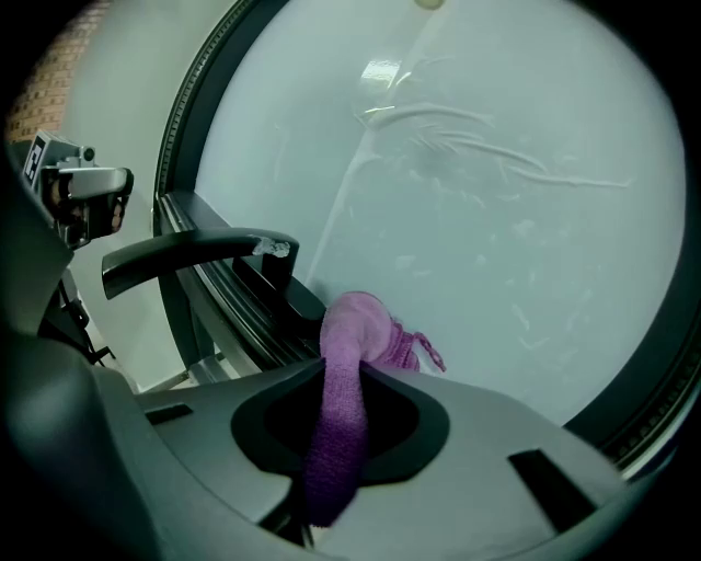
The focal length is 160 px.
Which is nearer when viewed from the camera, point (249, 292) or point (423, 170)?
point (423, 170)

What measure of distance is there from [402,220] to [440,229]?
0.096 feet

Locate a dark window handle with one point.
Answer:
(197, 253)

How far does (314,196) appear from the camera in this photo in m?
0.147

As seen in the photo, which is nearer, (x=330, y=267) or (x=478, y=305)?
(x=478, y=305)

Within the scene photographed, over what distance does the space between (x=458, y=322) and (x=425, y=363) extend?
0.056 m

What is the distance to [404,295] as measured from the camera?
0.435 ft

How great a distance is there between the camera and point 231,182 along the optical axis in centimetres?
20.0

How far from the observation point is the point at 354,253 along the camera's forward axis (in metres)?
0.144

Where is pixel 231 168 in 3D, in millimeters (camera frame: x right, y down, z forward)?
(-185, -172, 194)

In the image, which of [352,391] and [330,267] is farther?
[330,267]

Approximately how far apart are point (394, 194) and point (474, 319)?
117 millimetres

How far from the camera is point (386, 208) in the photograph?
12.3cm

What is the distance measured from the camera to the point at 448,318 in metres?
0.121

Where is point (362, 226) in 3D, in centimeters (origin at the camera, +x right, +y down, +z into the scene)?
(0.9, -4.4, 13.5)

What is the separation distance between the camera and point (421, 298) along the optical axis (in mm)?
127

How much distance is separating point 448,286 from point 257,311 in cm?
15.2

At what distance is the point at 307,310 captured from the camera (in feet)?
0.393
